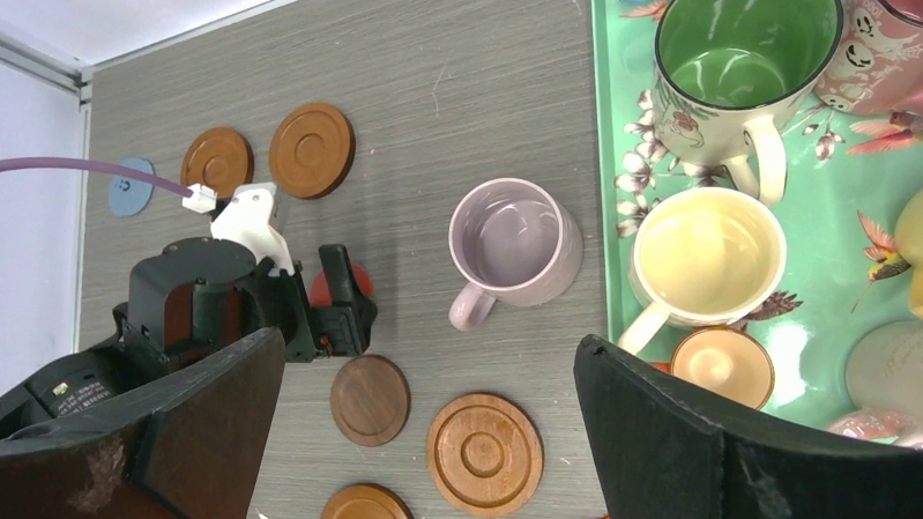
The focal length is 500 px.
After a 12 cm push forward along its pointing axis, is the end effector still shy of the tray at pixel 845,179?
yes
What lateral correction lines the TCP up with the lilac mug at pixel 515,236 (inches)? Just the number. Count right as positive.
+3.1
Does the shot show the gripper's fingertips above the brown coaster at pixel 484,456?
yes
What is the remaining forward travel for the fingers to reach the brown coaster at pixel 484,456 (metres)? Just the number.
0.089
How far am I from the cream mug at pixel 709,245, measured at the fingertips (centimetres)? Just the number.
34.1
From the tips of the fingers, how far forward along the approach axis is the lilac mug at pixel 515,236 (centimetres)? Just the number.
25.1
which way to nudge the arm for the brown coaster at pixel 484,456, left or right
right
